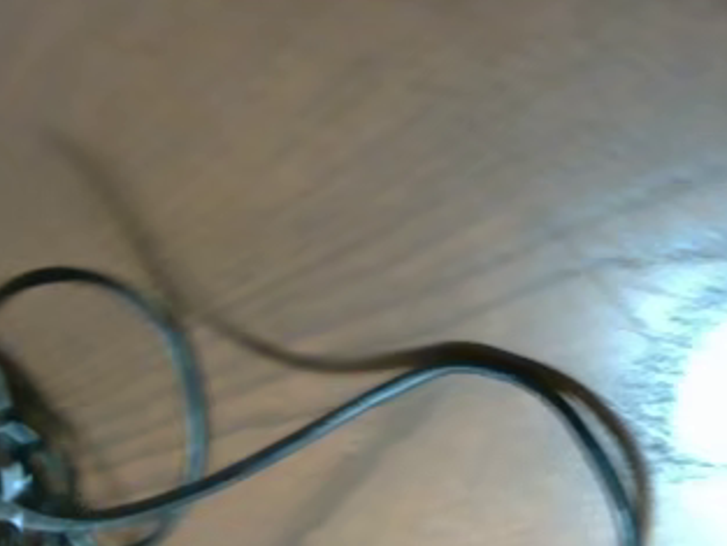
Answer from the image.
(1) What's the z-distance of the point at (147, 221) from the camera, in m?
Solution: 0.223 m
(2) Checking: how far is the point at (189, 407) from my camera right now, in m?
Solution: 0.245 m
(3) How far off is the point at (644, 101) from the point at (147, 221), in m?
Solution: 0.143 m
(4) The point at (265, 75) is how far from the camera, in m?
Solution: 0.184 m
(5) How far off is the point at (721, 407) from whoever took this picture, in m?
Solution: 0.156 m
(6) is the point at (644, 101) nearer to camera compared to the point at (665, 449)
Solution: yep
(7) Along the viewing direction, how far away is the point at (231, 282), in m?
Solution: 0.215 m
